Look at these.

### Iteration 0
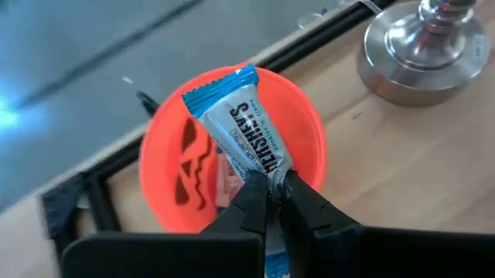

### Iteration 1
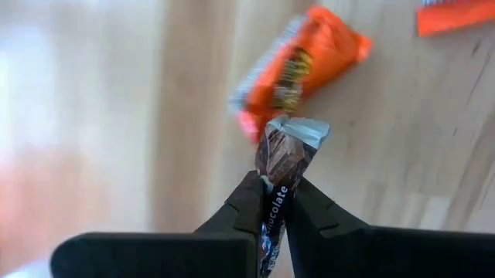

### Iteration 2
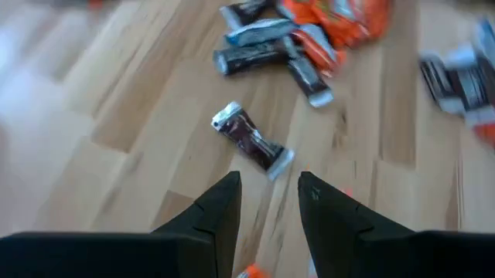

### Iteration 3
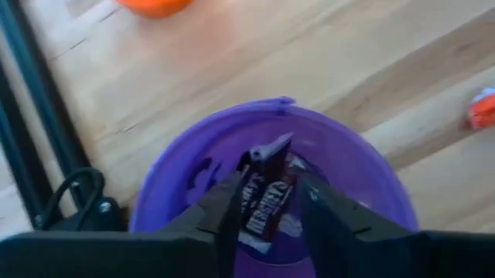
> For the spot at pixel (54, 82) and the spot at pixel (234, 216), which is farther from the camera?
spot at pixel (54, 82)
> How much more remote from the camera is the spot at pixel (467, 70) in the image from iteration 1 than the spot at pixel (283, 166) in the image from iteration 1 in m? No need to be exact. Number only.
0.03
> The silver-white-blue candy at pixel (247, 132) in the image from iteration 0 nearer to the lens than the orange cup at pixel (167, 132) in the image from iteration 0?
yes
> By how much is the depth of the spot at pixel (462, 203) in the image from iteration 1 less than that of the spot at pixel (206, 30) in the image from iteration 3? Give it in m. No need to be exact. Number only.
0.13
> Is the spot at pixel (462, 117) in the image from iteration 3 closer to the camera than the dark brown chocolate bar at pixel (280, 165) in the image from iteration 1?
no
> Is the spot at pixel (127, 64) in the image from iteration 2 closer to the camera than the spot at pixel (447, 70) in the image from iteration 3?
no
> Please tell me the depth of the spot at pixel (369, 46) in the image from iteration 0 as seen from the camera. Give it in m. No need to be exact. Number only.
0.29
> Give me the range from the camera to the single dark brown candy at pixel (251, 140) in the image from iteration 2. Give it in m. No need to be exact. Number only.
0.23
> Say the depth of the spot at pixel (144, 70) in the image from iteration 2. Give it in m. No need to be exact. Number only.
0.26
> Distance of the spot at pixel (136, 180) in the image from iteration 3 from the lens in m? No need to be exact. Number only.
0.27
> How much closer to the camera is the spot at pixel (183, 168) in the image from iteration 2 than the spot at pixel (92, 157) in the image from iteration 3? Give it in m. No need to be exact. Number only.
0.05
